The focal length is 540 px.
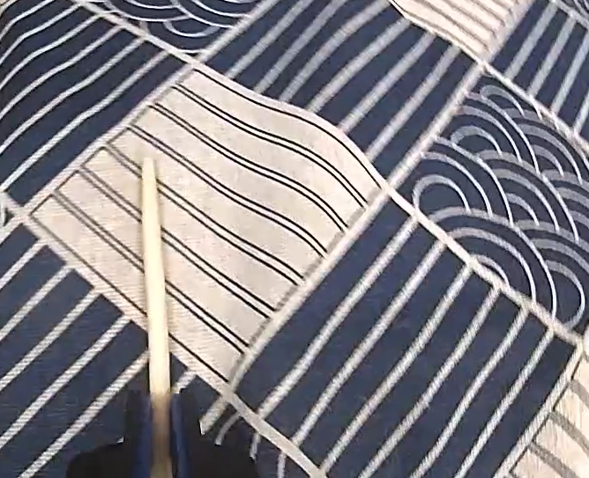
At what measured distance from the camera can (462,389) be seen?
0.138m

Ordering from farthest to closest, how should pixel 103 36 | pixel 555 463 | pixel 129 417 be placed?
pixel 103 36 → pixel 555 463 → pixel 129 417

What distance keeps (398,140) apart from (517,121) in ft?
0.166

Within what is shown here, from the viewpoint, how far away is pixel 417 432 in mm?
132

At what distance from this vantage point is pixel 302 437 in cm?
12.8

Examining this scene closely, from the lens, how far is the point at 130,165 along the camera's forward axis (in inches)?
5.99

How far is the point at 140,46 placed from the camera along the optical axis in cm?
17.2

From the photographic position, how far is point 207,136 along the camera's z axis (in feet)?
0.524

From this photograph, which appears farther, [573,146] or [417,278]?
[573,146]

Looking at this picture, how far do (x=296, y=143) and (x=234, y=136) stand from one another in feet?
0.062

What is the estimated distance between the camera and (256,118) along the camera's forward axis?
16.4 centimetres

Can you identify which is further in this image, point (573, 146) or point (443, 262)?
point (573, 146)

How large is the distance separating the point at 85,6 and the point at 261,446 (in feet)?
0.531

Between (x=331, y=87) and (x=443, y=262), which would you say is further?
(x=331, y=87)

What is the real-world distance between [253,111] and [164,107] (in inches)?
1.09

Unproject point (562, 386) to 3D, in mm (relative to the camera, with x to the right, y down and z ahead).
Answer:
(81, 40, 143)

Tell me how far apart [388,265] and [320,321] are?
0.084 ft

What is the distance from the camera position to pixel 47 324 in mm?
130

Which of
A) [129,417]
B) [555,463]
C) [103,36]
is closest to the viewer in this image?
[129,417]

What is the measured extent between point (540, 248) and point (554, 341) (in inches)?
1.13

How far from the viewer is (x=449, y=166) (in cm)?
16.6

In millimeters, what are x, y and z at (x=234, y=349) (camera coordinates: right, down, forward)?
(-15, 28, 135)

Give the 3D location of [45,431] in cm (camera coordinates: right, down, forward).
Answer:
(-6.1, 4.9, 11.9)
